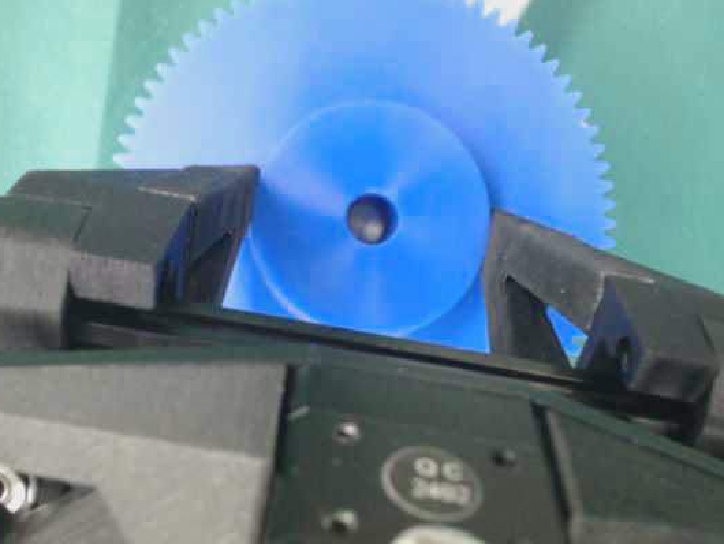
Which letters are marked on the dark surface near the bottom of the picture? The letters "QC".
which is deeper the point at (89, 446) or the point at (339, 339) The point at (339, 339), I'd say.
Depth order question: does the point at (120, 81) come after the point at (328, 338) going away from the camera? Yes.
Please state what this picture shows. The picture shows a blue toothed gear with a raised hub positioned between the two black fingers of a gripper, against a green background.
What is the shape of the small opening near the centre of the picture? The opening is round.
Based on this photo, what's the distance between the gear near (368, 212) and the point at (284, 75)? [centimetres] roughly 3.2 centimeters
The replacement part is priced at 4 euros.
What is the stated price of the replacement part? 4 euros.
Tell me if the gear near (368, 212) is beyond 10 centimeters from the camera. Yes.
